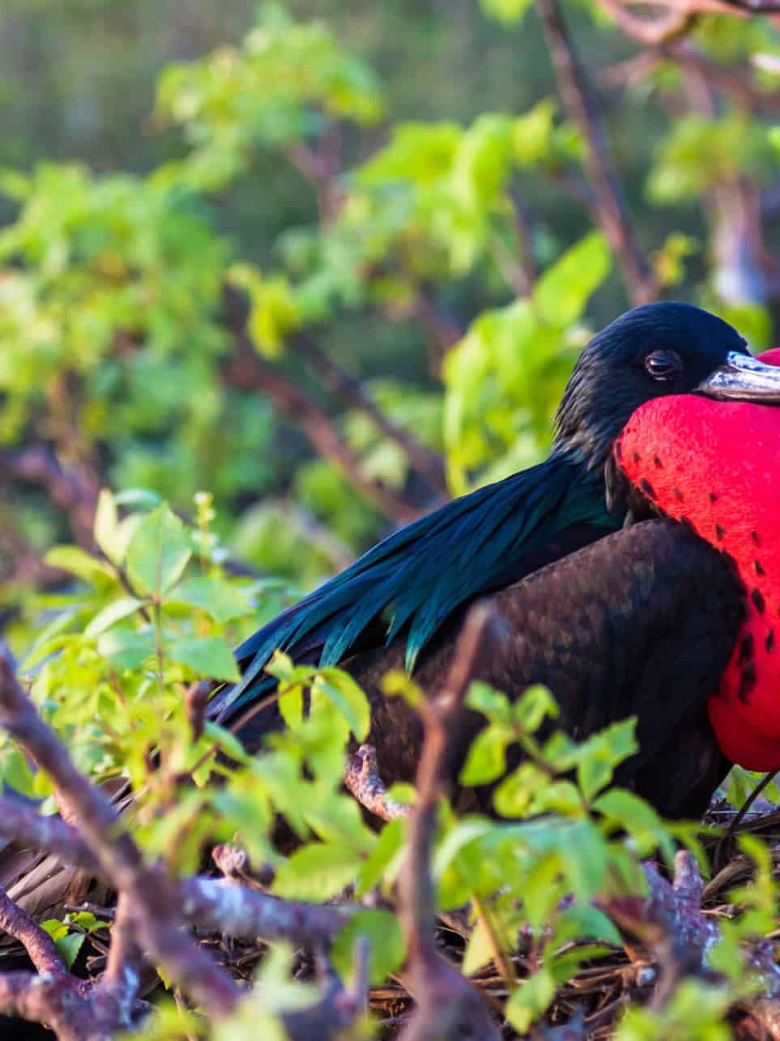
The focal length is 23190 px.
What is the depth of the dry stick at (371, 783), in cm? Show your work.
Endpoints: (358, 748), (403, 818)
True size ≈ 3.7 cm
Apparent size = √((403 − 358)² + (818 − 748)²) = 83 px
Distance from the camera = focal length × true size / apparent size = 23190 × 3.7 / 83 = 1033.8 cm
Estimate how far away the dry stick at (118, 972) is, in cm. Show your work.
Endpoints: (124, 903), (113, 1038)
True size ≈ 6.0 cm
Apparent size = √((124 − 113)² + (1038 − 903)²) = 135 px
Distance from the camera = focal length × true size / apparent size = 23190 × 6.0 / 135 = 1030.7 cm
